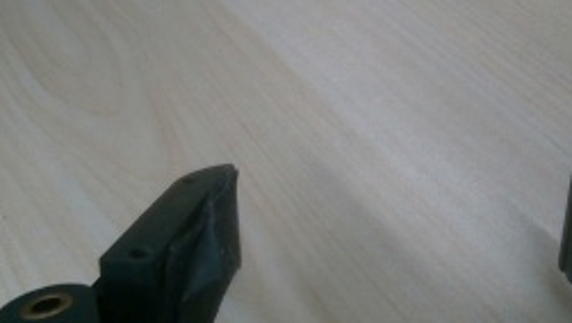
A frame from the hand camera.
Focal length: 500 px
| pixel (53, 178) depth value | 15.3 centimeters |
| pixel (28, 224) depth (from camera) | 14.9 centimeters |
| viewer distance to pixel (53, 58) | 17.4 centimeters |
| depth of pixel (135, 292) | 6.6 centimeters |
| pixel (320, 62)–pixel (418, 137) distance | 3.8 centimeters |
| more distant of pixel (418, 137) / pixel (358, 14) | pixel (358, 14) |
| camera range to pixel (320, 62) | 14.6 centimeters |
